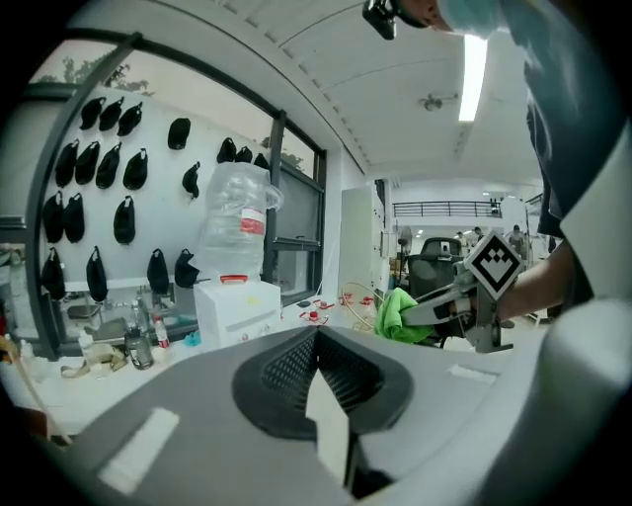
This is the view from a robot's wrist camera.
What's the camera's distance to the point at column 253, row 322? I need it in m. Digits only.

0.53

More than 0.8 m between the camera and the point at column 283, row 205?

yes

Let me know the depth of the point at column 327, row 260. I need it in m. Digits only.

2.02

Would you say the point at column 336, row 281 or the point at column 224, row 248 is farther from the camera?

point at column 336, row 281

Could you estimate how far the point at column 405, row 148 is from the camera? I need it in m. Digits only.

2.18

What is the depth value of the point at column 319, row 275? I need it in m. Digits only.

2.08

